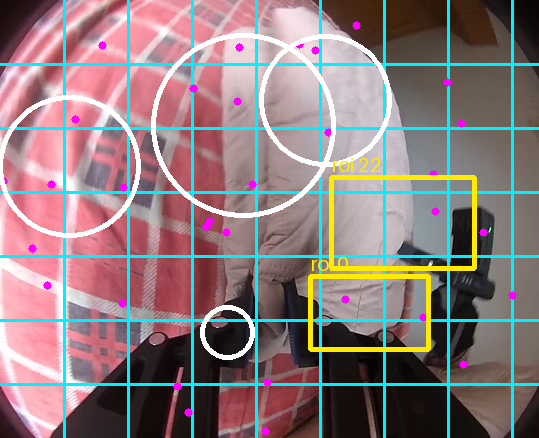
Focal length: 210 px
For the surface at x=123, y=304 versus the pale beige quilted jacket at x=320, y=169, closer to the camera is the surface at x=123, y=304.
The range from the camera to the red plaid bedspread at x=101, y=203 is 3.1 in.
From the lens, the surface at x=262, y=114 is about 5.2 in away.
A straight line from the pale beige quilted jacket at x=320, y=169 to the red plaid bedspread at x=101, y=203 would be 5.6 in long.
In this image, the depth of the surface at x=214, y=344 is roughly 2.5 in.
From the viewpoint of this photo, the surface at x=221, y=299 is 4.6 in away.
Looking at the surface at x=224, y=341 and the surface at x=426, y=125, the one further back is the surface at x=426, y=125.
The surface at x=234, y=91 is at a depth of 5.0 in.
